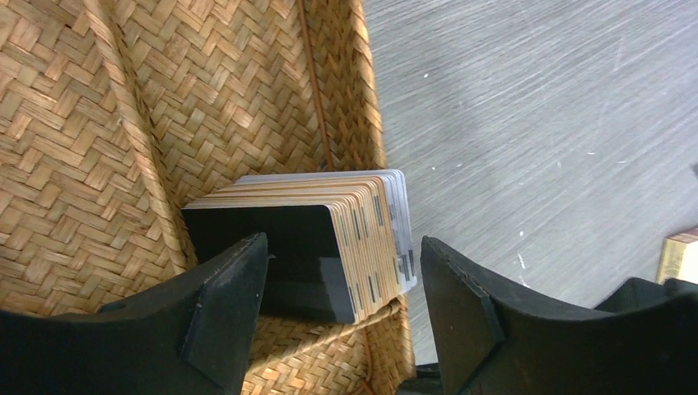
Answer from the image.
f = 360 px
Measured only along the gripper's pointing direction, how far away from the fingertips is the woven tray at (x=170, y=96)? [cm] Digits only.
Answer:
5.5
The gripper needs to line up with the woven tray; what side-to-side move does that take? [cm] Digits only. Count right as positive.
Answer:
-7.6
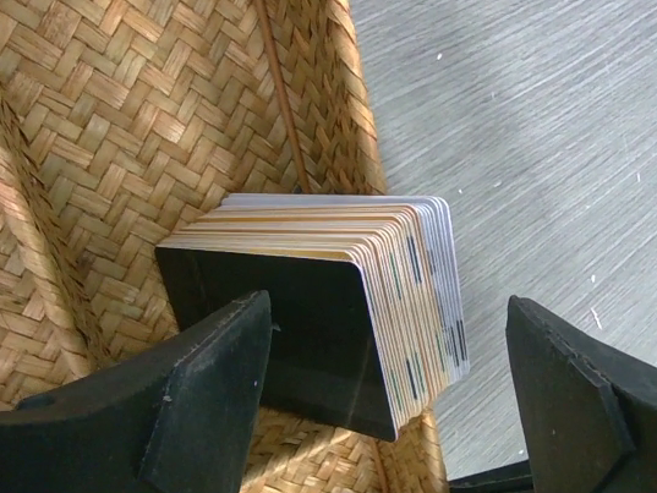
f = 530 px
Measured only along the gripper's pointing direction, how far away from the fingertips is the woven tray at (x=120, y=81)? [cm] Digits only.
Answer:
6.0
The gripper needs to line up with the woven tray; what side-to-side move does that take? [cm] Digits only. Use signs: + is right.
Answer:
-8.2
